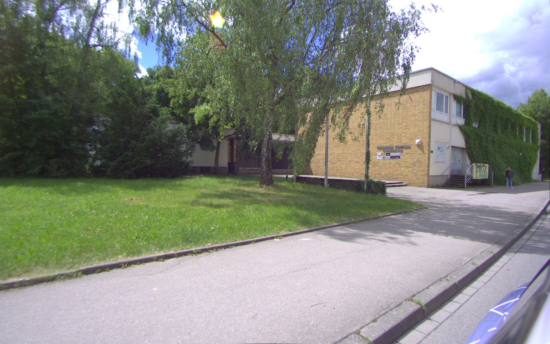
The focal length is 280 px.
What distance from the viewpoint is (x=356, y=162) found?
25.1 metres

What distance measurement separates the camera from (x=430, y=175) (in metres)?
20.4

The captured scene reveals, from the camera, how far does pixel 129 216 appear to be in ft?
19.7

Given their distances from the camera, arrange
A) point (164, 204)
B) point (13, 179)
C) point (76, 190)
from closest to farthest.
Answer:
1. point (164, 204)
2. point (76, 190)
3. point (13, 179)

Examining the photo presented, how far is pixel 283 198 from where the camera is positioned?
32.3ft

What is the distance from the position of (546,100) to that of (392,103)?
125 feet

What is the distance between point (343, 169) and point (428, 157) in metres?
7.52

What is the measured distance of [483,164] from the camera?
882 inches

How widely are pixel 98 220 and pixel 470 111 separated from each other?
2861 centimetres

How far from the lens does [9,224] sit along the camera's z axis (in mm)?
5001

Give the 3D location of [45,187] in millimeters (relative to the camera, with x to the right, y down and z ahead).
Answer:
(-8231, 669, 10352)

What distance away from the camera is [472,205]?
10866 millimetres

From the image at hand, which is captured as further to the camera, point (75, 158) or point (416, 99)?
point (416, 99)

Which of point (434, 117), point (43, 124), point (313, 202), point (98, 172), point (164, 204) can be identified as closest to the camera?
point (164, 204)

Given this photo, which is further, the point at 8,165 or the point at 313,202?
the point at 8,165

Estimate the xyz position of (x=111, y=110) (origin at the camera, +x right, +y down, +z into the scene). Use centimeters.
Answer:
(-951, -331, 1694)

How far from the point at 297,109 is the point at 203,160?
15804mm

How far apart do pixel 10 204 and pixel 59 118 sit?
33.8 feet

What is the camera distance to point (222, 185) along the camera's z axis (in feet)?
44.2

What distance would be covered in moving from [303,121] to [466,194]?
39.8 feet

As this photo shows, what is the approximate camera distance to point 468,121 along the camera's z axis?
2459 centimetres

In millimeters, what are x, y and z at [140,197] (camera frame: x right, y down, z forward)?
(-4143, 874, 9029)

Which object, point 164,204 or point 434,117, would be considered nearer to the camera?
point 164,204
